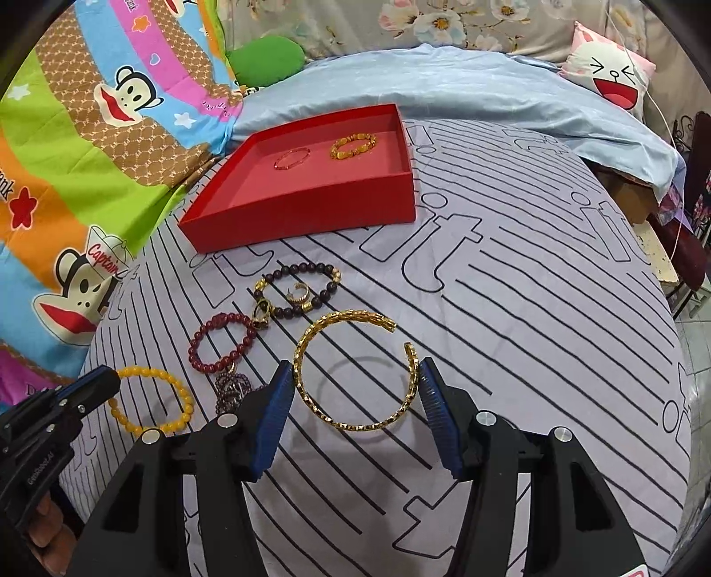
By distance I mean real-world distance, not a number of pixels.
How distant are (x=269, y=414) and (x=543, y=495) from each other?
91 mm

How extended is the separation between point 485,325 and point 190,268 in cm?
29.9

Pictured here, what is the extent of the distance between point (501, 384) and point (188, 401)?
225mm

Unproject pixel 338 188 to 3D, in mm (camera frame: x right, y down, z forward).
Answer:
(-14, -88, 206)

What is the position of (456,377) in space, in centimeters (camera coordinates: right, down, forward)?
(6.0, 4.7, 15.4)

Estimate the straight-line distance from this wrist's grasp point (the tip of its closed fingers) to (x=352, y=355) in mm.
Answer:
48

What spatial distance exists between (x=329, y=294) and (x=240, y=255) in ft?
0.393

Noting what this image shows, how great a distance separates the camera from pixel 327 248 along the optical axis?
9.35 inches

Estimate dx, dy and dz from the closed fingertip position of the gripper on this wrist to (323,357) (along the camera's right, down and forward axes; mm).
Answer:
(-23, 3, 52)

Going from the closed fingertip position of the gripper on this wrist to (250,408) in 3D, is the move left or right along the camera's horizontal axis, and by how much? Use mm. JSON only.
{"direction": "left", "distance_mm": 38}

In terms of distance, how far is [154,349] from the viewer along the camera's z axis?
0.714 feet

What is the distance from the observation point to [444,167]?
0.917 ft

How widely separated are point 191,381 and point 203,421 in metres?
0.040

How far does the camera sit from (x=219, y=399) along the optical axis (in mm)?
173

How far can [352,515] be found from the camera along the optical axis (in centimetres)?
11.8

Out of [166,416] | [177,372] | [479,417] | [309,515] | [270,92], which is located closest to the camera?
[479,417]

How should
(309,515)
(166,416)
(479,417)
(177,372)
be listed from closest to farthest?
(479,417) < (309,515) < (166,416) < (177,372)

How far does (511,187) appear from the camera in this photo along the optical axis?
0.240 m

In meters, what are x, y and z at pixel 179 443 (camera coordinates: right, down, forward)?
(-0.057, 0.047, 0.066)

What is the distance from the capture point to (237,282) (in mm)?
240

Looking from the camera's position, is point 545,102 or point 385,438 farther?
point 545,102

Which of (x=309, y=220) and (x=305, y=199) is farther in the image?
(x=309, y=220)

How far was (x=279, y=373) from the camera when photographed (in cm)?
10.7

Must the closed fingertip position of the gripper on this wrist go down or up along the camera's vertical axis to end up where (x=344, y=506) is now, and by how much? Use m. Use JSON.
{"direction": "down", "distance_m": 0.080}

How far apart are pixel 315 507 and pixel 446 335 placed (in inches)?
5.31

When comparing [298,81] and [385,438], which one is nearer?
[385,438]

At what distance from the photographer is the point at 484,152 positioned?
29.0 cm
